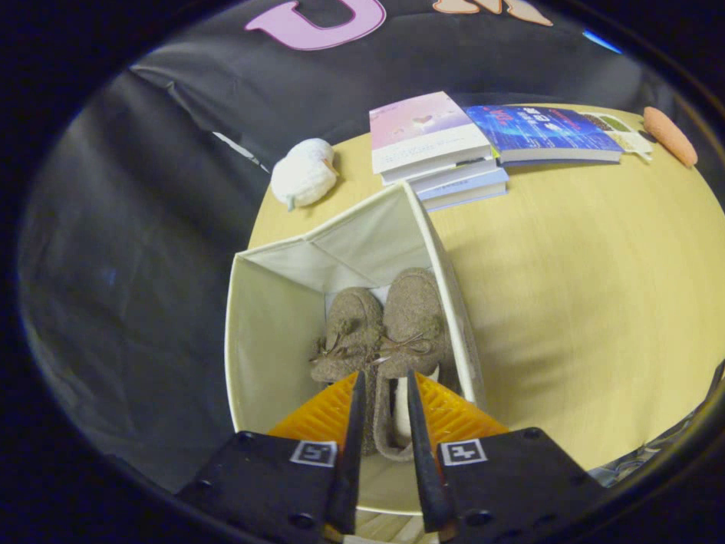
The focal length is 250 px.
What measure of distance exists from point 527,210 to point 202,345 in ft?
2.386

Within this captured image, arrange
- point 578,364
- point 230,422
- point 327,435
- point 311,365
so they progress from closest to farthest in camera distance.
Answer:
point 327,435 → point 578,364 → point 311,365 → point 230,422

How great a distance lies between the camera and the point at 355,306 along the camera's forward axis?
11.36 inches

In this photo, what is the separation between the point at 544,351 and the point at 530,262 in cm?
12.4

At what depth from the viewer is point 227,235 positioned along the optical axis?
64.4 centimetres

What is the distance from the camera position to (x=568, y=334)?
0.202 m

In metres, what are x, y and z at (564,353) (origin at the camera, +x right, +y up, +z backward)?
(0.218, -0.101, -0.196)

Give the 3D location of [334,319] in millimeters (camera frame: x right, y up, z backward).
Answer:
(-33, -64, -291)

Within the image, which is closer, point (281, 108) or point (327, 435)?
point (327, 435)

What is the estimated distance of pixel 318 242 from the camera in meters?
0.220

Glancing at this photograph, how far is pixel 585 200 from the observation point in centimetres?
24.1

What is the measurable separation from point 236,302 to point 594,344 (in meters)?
0.390

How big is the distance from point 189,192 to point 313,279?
529 mm

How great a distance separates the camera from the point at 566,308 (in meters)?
0.214

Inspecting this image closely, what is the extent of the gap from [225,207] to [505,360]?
30.31 inches

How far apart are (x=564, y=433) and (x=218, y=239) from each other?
0.835 m

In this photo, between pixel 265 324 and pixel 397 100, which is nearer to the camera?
pixel 265 324

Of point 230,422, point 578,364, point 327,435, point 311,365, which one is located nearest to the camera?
point 327,435

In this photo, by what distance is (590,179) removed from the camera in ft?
0.801

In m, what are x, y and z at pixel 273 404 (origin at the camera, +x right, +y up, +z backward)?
(-0.096, -0.152, -0.212)

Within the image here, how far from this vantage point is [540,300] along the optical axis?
0.235m

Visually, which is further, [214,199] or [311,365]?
[214,199]

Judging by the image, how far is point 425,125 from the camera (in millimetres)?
313
